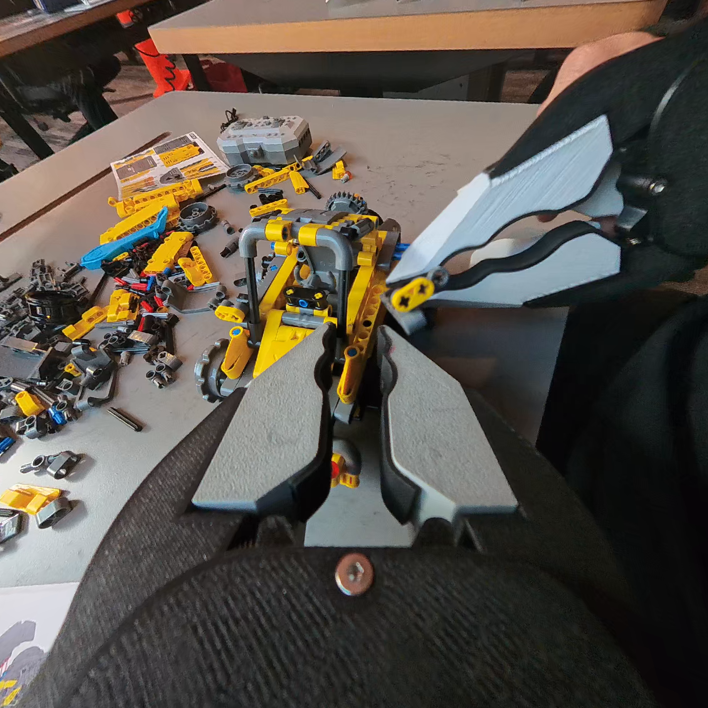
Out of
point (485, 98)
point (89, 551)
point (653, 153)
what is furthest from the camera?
point (485, 98)

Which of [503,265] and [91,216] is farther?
[91,216]

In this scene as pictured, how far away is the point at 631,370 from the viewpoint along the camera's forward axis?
0.19 m

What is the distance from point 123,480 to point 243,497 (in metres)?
0.17

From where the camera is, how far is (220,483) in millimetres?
68

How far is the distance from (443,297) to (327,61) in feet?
1.70

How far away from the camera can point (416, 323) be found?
156mm

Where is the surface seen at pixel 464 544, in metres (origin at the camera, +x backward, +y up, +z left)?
(-0.061, -0.038, -0.022)

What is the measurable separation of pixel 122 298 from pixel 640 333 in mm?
434

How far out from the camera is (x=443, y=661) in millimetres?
41

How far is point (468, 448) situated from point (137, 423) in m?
0.21

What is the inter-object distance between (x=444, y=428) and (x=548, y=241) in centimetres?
11.6

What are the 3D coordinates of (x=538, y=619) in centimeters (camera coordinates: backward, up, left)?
(-4.4, -3.9, -2.7)

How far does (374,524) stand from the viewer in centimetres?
15.3

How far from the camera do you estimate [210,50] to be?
20.72 inches

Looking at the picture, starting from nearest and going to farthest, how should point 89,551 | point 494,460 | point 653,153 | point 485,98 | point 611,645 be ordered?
point 611,645 < point 494,460 < point 653,153 < point 89,551 < point 485,98

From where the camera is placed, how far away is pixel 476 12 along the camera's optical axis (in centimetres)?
34.0

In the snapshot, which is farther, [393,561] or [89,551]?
[89,551]

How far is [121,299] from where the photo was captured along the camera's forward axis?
269 millimetres

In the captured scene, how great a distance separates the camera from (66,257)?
333mm

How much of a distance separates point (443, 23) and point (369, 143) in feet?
0.49

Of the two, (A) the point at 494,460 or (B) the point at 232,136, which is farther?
(B) the point at 232,136

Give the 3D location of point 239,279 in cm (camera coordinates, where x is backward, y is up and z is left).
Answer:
(-26.3, 6.2, 9.6)
